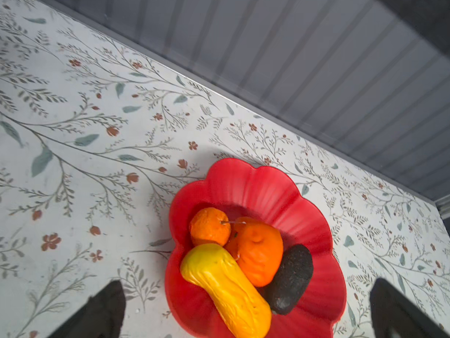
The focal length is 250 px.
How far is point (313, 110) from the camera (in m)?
0.576
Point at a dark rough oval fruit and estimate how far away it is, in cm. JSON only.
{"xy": [284, 290], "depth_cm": 30.2}
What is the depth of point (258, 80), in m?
0.537
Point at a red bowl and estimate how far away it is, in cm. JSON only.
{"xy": [245, 190], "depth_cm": 37.7}
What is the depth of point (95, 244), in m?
0.270
